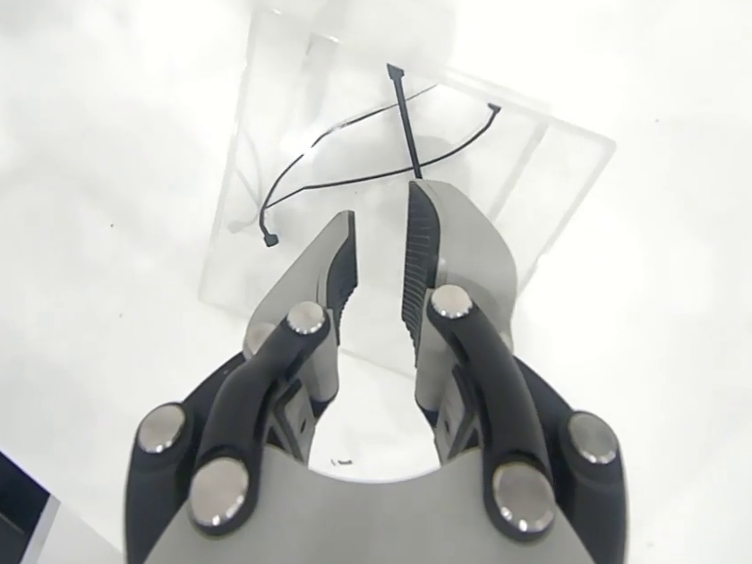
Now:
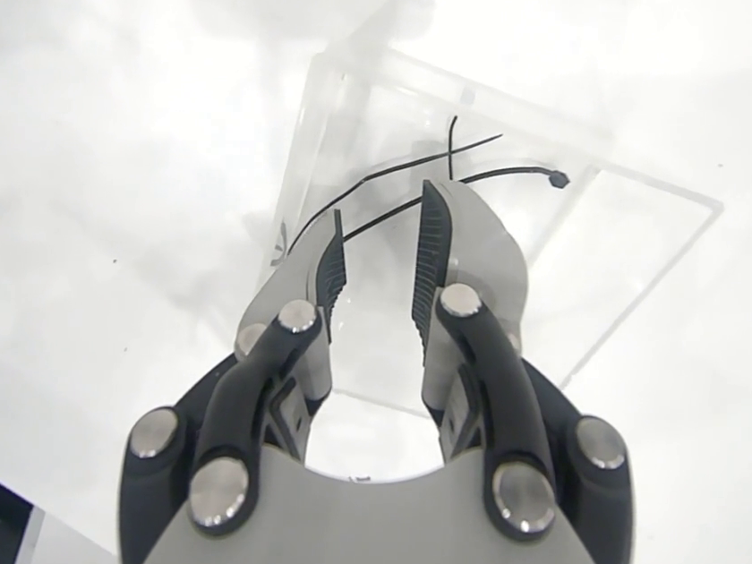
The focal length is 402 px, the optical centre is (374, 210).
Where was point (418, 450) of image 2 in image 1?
[392, 423]
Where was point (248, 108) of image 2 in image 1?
[222, 76]
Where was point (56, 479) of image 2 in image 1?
[59, 453]
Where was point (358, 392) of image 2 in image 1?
hidden
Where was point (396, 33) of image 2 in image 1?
[344, 2]
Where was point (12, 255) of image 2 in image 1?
[25, 220]
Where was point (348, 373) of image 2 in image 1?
hidden
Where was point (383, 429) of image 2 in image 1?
[361, 403]
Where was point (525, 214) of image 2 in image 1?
[478, 171]
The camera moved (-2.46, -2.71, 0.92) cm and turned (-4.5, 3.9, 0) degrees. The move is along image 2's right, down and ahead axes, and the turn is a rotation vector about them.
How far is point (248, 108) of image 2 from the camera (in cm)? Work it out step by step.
Match in image 1: (222, 76)
Lens distortion: small
Without the rotation = (222, 76) rotated by (4.5, -3.9, 0) degrees = (185, 35)
Parallax in y = 35 - 108 = -73 px
Pixels from centre = 35 - 210 = -175 px
Depth = (focal length · move down - pixels from centre · move ahead) / parallax = (402 · (-2.71) - (-175) · 0.92) / (-73) = (-1089.42 - (-161)) / (-73) = -928.42 / (-73) = 12.7 cm
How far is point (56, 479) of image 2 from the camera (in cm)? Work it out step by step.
Match in image 1: (59, 453)
Lens distortion: small
Without the rotation = (59, 453) rotated by (4.5, -3.9, 0) degrees = (28, 424)
Parallax in y = 424 - 479 = -55 px
Pixels from centre = 424 - 210 = 214 px
Depth = (focal length · move down - pixels from centre · move ahead) / parallax = (402 · (-2.71) - 214 · 0.92) / (-55) = (-1089.42 - 196.88) / (-55) = -1286.3 / (-55) = 23.4 cm
